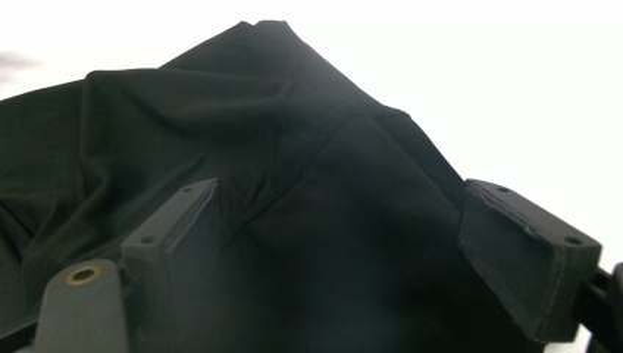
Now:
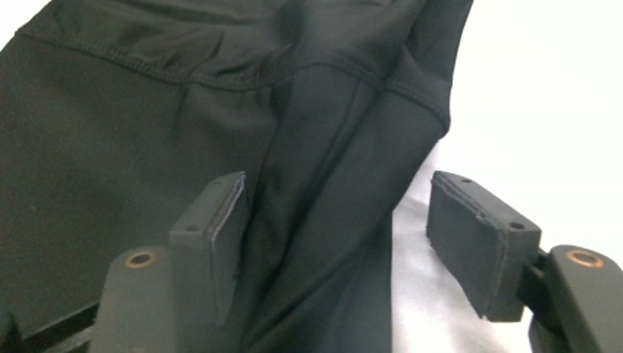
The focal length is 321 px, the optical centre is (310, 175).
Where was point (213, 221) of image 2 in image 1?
on the gripper
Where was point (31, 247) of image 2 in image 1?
out of view
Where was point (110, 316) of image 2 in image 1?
on the gripper
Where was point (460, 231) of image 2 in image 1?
on the gripper
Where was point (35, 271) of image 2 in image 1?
out of view
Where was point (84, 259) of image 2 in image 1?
out of view
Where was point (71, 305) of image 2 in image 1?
out of view
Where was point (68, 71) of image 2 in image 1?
out of view
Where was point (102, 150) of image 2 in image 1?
out of view
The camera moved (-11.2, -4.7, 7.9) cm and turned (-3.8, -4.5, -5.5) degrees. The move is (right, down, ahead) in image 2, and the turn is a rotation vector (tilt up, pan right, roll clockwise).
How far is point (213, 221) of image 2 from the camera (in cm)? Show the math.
Match in image 1: it moves with the camera, so can't triangulate
Estimated depth: about 7.0 cm
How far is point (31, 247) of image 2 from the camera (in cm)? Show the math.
Match in image 1: out of view, so can't triangulate
Estimated depth: about 13.9 cm
